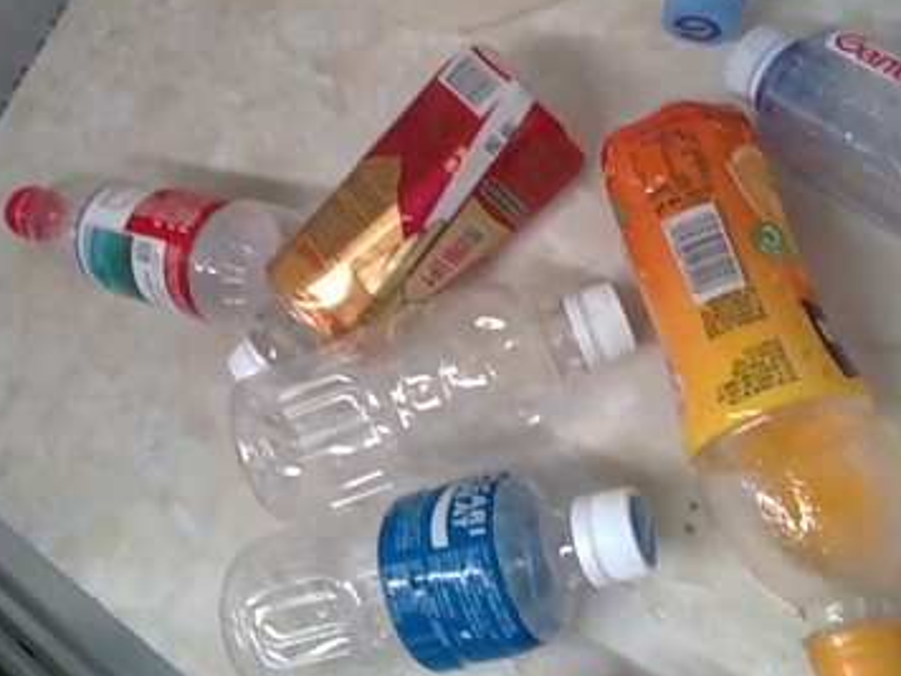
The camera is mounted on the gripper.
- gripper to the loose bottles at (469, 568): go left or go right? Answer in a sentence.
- Pretty sure it's right.
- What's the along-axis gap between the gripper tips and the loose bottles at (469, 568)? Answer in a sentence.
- I'd say 18.1 cm.
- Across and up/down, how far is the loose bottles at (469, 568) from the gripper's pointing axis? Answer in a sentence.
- Shift 1.7 cm to the right and 17.6 cm down.
